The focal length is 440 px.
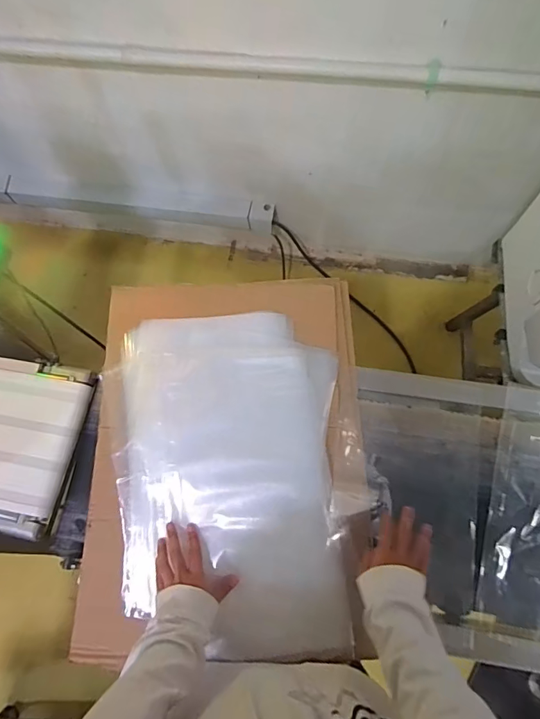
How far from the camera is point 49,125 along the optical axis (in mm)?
1273

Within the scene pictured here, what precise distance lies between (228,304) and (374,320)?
0.880 m

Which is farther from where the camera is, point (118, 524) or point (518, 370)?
point (518, 370)

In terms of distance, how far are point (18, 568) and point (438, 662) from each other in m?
1.269

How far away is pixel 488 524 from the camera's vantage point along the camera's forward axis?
0.670 metres

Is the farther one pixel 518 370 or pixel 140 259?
pixel 140 259

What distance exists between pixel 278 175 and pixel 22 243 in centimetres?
103.5

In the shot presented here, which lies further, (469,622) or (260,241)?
(260,241)

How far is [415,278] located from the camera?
1603 millimetres

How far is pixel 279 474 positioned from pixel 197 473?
12.8 cm

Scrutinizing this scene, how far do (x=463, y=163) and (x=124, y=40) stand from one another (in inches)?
36.20

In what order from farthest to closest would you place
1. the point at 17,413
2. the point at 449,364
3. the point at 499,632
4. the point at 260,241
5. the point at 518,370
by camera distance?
the point at 260,241 > the point at 449,364 > the point at 518,370 > the point at 17,413 > the point at 499,632

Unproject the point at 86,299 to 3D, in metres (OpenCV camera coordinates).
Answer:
(-0.689, -0.226, 1.648)

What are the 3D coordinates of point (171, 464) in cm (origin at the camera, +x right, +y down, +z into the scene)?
(-15.1, 16.2, 67.2)

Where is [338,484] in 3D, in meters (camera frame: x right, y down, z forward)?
(0.106, 0.194, 0.677)

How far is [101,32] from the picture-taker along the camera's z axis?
38.20 inches

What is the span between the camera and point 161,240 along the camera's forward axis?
1690 millimetres

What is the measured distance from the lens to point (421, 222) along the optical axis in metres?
1.470

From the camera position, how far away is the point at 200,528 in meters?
0.647

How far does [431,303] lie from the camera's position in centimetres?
154.9

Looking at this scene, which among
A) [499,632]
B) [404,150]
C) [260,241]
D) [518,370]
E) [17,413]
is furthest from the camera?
[260,241]

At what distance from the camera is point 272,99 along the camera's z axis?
1.144 m

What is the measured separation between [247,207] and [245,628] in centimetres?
122.4
